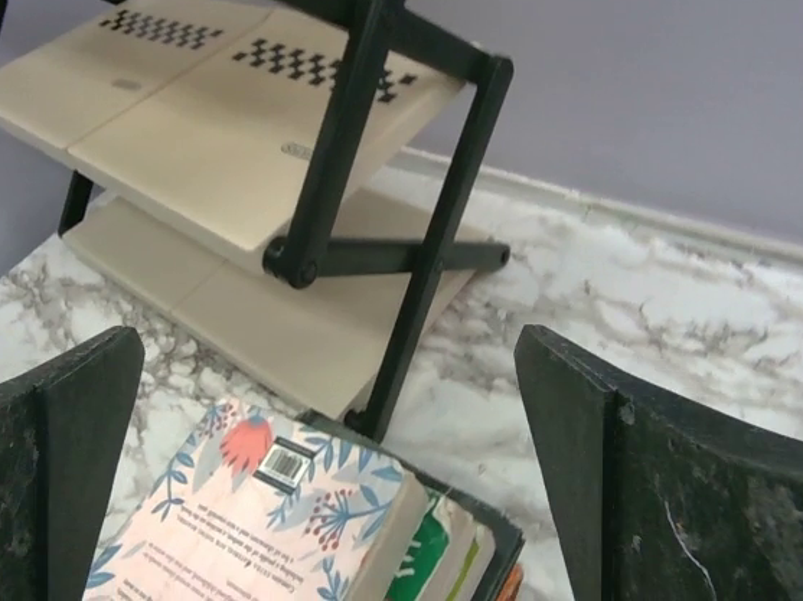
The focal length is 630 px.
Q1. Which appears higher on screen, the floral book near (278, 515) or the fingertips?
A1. The fingertips.

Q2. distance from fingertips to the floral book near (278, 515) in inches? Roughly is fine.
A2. Approximately 7 in.

